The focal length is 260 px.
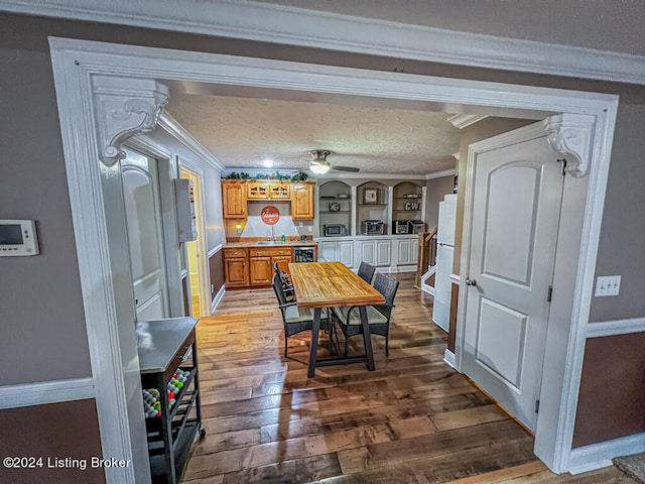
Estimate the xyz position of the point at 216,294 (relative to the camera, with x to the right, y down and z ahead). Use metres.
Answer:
(-1.75, 0.87, 4.29)

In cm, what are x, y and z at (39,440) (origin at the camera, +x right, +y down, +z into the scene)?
(-107, 75, 99)

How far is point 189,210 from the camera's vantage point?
253cm

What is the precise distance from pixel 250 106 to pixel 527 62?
5.78 ft

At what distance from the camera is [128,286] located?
110 cm

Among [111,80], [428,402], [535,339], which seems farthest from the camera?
[428,402]

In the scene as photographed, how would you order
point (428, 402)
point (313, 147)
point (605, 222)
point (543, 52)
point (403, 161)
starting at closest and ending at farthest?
point (543, 52) < point (605, 222) < point (428, 402) < point (313, 147) < point (403, 161)

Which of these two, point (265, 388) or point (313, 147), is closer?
point (265, 388)

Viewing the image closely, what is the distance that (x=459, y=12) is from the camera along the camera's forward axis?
973 mm

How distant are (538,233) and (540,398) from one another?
105 centimetres

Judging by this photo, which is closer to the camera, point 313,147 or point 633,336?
point 633,336

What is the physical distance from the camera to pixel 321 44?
1017mm

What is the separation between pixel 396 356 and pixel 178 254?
8.07 ft

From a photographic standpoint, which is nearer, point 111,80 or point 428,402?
point 111,80

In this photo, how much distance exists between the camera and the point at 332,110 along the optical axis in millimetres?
2121

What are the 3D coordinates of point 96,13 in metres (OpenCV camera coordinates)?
(-0.75, -0.75, 0.86)

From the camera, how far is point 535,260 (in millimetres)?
1724

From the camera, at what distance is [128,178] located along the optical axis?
5.97 ft

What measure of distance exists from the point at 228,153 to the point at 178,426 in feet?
11.1

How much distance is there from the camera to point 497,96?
3.86ft

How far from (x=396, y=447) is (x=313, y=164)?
3.06 meters

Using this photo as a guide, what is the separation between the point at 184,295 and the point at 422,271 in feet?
13.9

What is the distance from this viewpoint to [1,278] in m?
0.91
